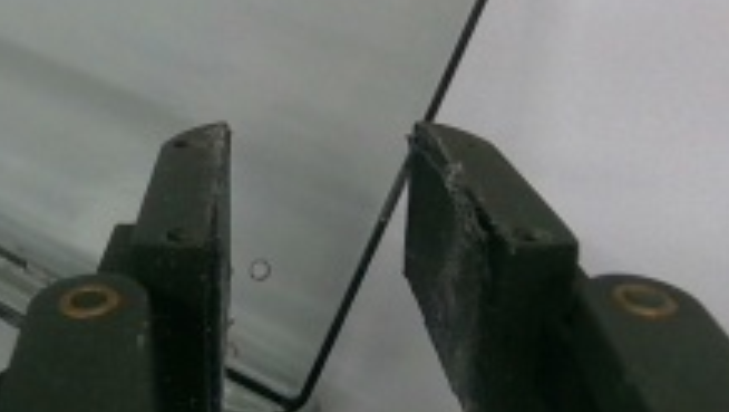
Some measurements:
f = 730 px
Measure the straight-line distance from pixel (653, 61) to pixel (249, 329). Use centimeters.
Around 8.9 cm, point to point.

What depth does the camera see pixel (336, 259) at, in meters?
Estimated at 0.143 m.

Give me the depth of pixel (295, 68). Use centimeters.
The camera is 14.2 cm from pixel (295, 68).

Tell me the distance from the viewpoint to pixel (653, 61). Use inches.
Approximately 5.2 in.

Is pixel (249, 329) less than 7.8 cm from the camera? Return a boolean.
false

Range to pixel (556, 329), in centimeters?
Roughly 7.4 cm.

